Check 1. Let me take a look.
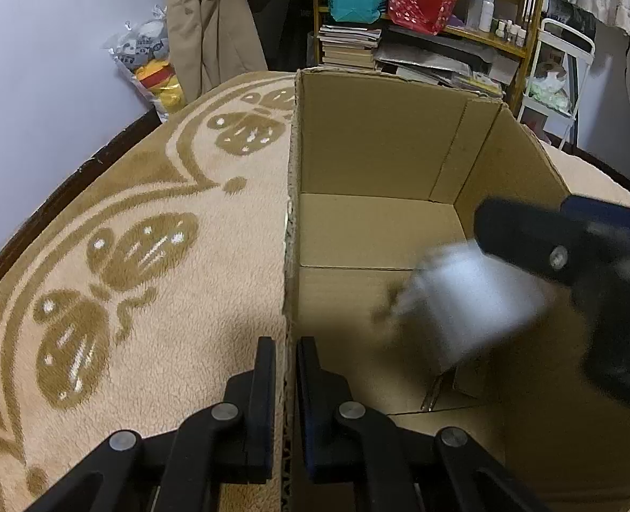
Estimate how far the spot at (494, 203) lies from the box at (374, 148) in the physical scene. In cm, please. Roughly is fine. 14 cm.
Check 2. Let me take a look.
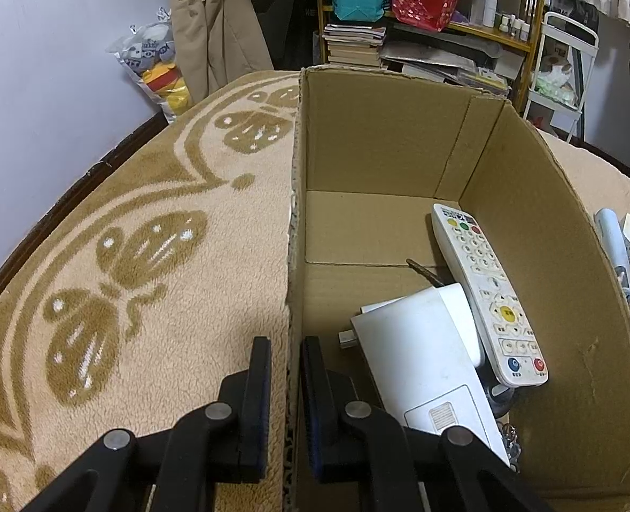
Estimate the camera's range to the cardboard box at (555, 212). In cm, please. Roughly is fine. 14 cm.
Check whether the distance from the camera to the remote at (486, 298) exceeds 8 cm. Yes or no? Yes.
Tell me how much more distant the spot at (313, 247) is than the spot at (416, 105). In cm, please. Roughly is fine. 4 cm.
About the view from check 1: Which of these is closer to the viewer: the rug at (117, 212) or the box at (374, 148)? The box.
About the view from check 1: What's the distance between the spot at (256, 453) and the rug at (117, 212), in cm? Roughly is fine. 29 cm.
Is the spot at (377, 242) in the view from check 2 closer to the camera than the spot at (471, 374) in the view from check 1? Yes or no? No.
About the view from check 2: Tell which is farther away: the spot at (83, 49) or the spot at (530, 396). The spot at (83, 49).
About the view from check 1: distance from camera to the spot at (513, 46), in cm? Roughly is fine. 71 cm.
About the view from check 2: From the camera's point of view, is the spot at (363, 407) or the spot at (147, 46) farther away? The spot at (147, 46).
